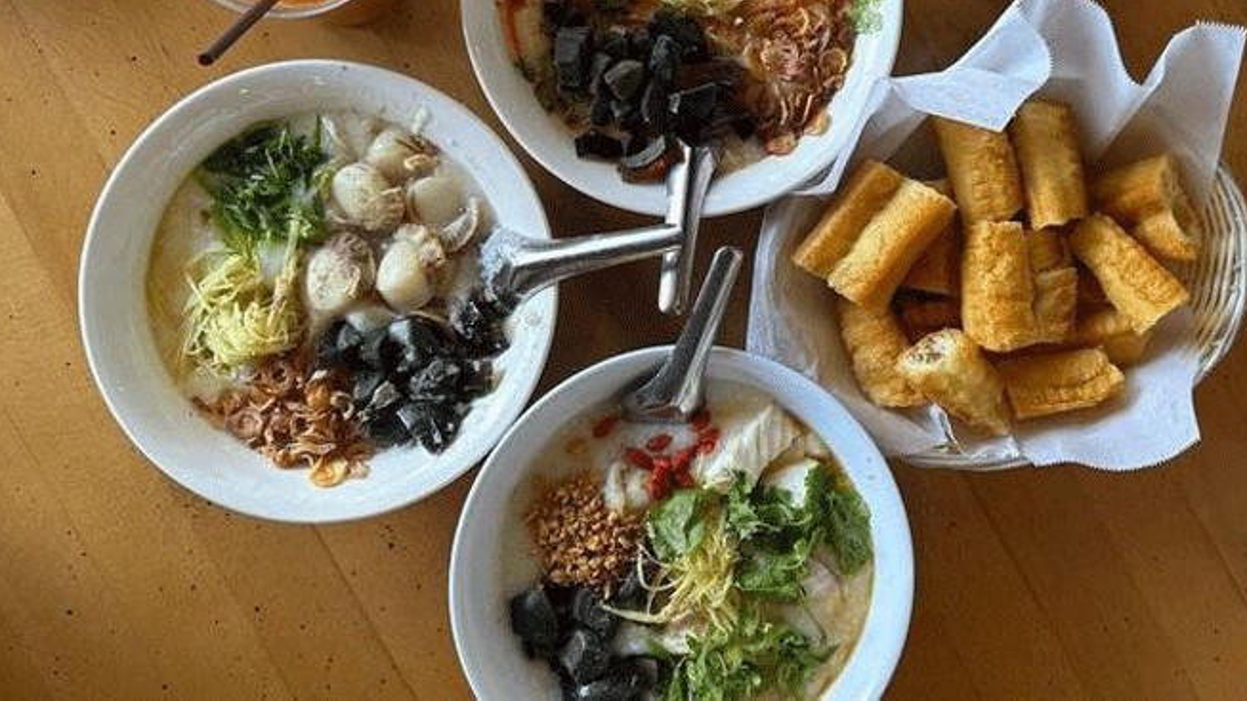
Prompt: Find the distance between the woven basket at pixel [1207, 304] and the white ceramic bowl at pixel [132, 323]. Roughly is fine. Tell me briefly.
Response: 0.44 metres or so.

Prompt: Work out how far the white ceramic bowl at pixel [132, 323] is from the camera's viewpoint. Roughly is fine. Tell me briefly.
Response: Looks like 0.81 metres.

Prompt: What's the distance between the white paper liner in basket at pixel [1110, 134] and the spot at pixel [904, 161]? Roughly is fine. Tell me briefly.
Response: It's about 0.09 metres.

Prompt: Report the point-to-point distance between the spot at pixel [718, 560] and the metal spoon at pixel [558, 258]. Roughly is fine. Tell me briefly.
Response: Around 0.14 metres, point to point.

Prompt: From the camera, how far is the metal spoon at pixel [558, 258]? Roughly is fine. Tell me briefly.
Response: Looks like 0.78 metres.

